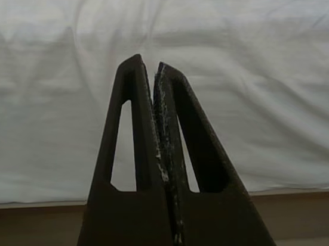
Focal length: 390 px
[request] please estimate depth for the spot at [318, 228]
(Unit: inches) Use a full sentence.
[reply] The camera sees the spot at [318, 228] at a depth of 31.7 inches.
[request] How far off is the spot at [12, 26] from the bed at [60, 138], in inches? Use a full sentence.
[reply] The bed at [60, 138] and the spot at [12, 26] are 5.0 inches apart.
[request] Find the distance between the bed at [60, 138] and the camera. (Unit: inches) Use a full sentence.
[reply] From the lens, the bed at [60, 138] is about 15.9 inches away.
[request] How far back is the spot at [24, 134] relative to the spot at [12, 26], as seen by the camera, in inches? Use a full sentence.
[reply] Relative to the camera, the spot at [24, 134] is deeper than the spot at [12, 26] by 2.5 inches.
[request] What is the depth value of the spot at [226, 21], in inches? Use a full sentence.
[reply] The distance from the camera to the spot at [226, 21] is 13.9 inches.
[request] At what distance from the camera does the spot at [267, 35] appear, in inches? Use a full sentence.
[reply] From the viewpoint of this photo, the spot at [267, 35] is 14.3 inches away.
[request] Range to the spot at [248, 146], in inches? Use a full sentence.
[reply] From the viewpoint of this photo, the spot at [248, 146] is 17.4 inches away.
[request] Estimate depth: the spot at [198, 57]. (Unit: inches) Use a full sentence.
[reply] From the viewpoint of this photo, the spot at [198, 57] is 14.3 inches away.
